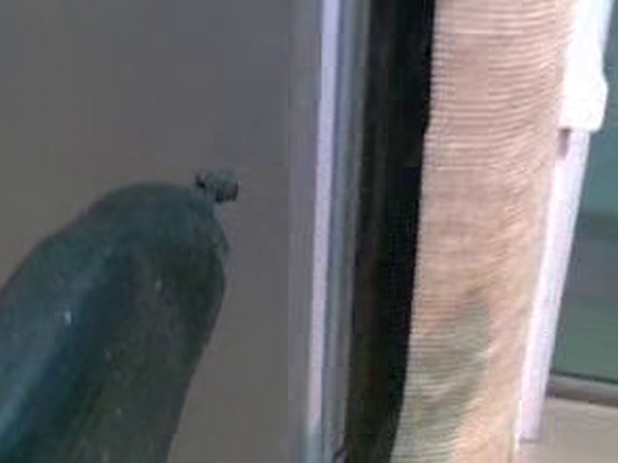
Prompt: How far is pixel (197, 288) away from pixel (385, 330)? Use inches. Round it. Digits only.
Response: 4

Prompt: Pixel (74, 297) to pixel (550, 78), how far? Use inches. Round it. Digits only.
Response: 5

Prompt: Depth comparison between pixel (385, 330) and pixel (176, 23): which is farther?
Response: pixel (385, 330)

